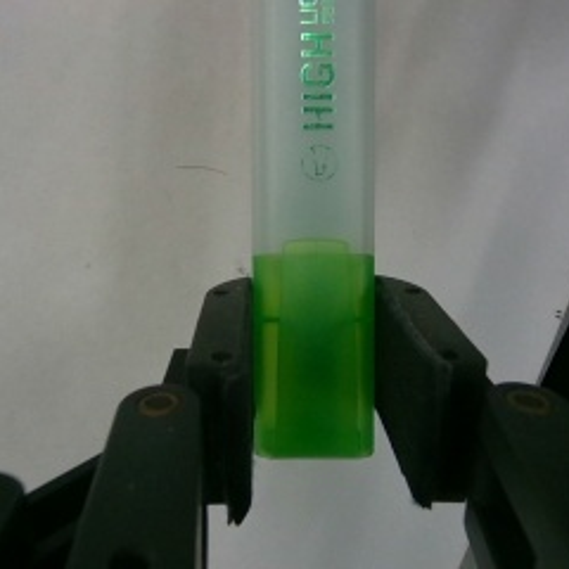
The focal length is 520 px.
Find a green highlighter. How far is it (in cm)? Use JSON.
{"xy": [314, 200], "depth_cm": 8.4}
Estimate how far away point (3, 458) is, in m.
0.14
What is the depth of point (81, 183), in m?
0.15
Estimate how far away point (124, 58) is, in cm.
15.3
